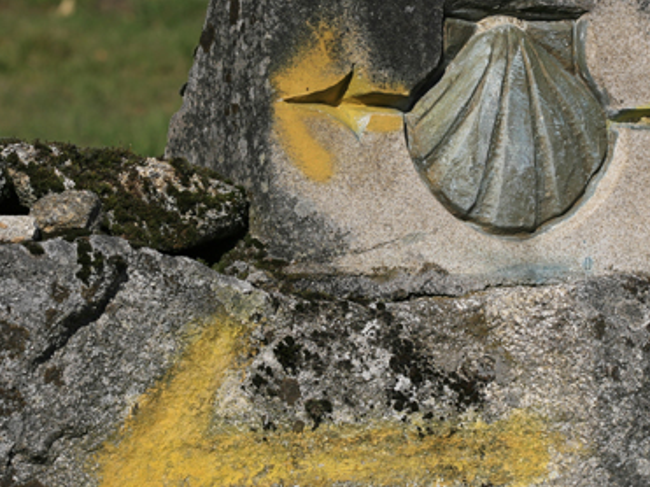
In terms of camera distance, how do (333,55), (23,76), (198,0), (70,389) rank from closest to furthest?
(70,389), (333,55), (23,76), (198,0)

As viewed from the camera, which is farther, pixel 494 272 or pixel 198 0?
pixel 198 0

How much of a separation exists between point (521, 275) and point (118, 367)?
3.74 feet

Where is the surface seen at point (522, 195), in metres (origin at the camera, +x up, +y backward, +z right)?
(0.13, -2.92, 0.53)

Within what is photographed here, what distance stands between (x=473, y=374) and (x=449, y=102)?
0.76 metres

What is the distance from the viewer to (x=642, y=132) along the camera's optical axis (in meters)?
3.06

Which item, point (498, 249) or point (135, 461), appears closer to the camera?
point (135, 461)

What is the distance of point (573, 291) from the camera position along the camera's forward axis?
105 inches

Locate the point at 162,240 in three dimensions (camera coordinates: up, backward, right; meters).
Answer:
(0.01, -2.67, -0.40)

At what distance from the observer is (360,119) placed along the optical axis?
279 cm

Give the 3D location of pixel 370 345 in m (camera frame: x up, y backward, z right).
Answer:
(-0.24, -2.53, 0.11)

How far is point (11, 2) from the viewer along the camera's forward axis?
8.91 m

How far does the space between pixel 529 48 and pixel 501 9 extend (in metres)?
0.13

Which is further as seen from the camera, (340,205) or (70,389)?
(340,205)

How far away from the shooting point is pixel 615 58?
3.01 meters

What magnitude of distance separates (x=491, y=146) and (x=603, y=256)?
1.47 ft

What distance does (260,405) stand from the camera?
7.99 ft

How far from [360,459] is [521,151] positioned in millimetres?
973

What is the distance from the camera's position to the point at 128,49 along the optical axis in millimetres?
7922

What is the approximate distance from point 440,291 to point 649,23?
100 cm

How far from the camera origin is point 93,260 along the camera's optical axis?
2.32m

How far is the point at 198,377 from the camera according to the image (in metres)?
2.41

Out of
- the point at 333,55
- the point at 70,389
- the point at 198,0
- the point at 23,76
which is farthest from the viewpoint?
the point at 198,0
